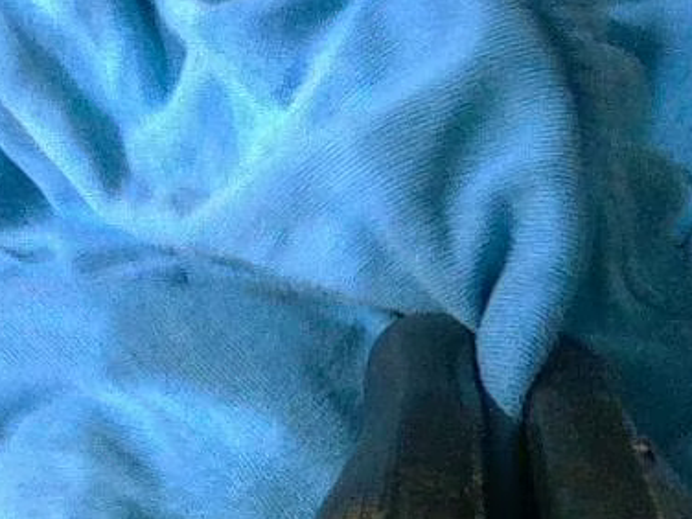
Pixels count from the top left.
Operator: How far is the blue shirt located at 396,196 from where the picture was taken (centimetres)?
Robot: around 8.8 centimetres
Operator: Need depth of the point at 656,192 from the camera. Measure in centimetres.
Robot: around 11.0 centimetres
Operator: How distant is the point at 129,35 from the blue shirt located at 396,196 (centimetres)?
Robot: around 6.4 centimetres
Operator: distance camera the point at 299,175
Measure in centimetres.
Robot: around 9.8 centimetres
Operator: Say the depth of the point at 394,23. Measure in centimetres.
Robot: around 9.5 centimetres
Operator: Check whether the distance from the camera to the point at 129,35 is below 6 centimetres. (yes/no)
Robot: no
